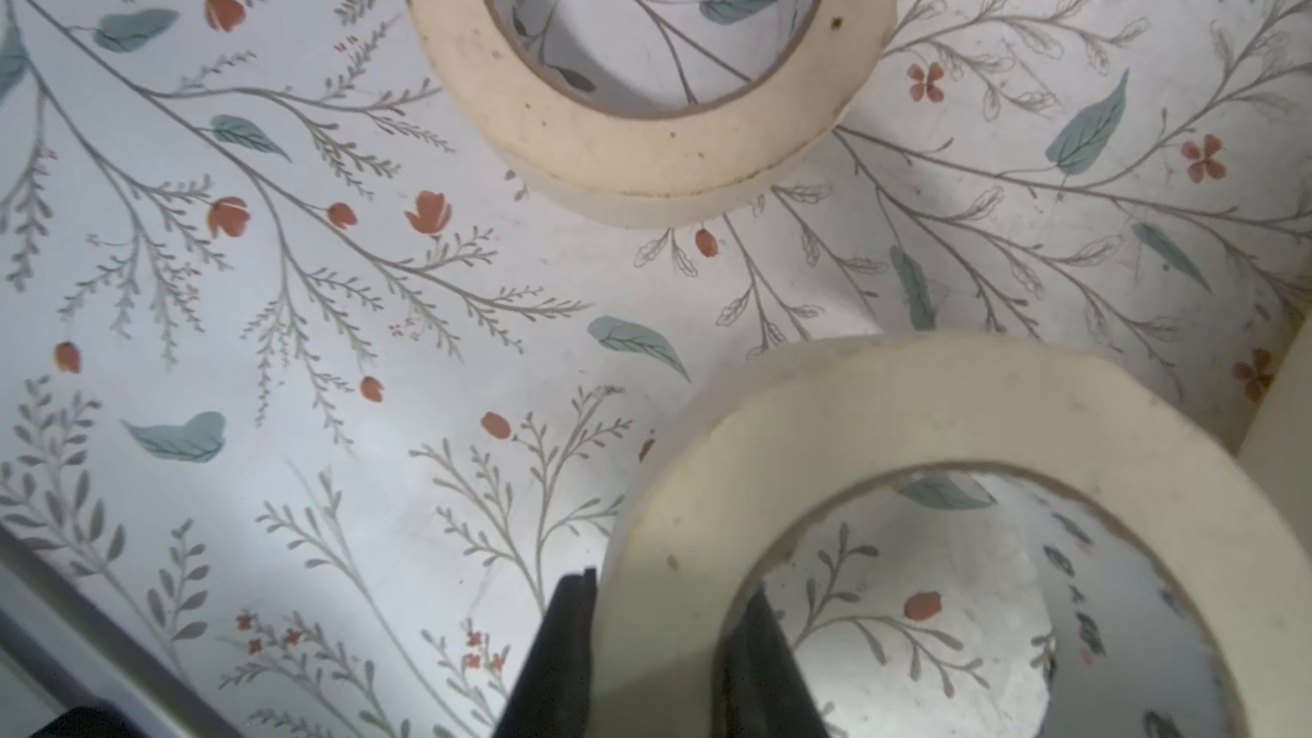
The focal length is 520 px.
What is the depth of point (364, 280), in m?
0.150
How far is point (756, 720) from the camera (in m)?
0.062
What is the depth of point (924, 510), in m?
0.150
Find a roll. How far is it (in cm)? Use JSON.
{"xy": [655, 56], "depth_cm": 15.4}
